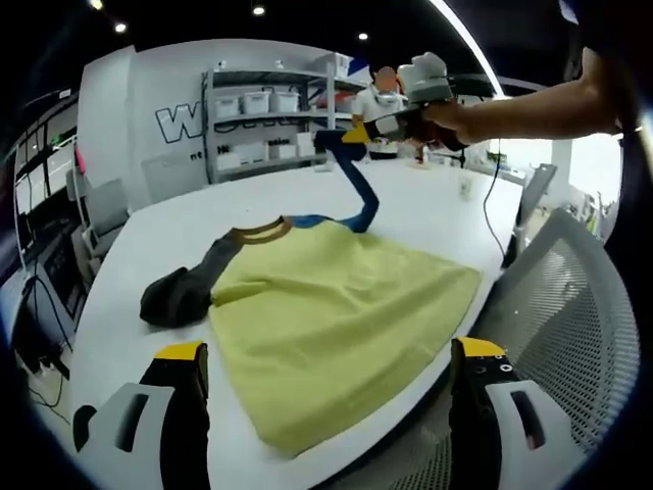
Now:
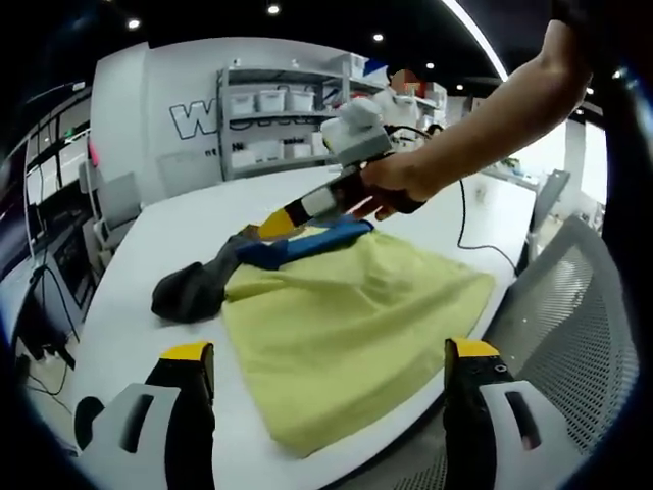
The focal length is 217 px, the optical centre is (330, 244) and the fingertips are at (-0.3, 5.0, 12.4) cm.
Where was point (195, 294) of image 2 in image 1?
[181, 299]
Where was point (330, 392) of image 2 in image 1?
[315, 391]
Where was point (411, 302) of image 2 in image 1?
[397, 299]
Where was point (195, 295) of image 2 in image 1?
[182, 300]
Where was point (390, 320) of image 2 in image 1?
[374, 317]
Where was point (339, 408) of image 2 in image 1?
[325, 408]
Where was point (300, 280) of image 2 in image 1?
[284, 282]
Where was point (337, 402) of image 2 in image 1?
[323, 402]
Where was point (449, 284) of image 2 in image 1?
[435, 280]
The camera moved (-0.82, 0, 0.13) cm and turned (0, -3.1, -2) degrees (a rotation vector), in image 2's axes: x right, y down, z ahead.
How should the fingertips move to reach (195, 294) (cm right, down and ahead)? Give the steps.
Same point in image 1: (181, 299)
Lens distortion: too large to triangulate
Depth by eye ≈ 23.3 cm
Right of the camera ≈ -17.2 cm
Down from the camera ≈ 6.3 cm
Offset = (right, down, depth) − fingertips = (-17.2, 6.3, 23.3) − (-0.3, 5.0, 12.4) = (-16.9, 1.3, 10.9) cm
Would closing now pinch that exact spot? no
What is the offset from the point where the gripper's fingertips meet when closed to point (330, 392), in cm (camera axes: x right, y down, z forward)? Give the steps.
Same point in image 1: (315, 391)
Lens distortion: too large to triangulate
Depth by eye ≈ 15.4 cm
Right of the camera ≈ 0.0 cm
Down from the camera ≈ 12.6 cm
Offset = (right, down, depth) − fingertips = (0.0, 12.6, 15.4) − (-0.3, 5.0, 12.4) = (0.3, 7.6, 3.0) cm
Would closing now pinch that exact spot? no
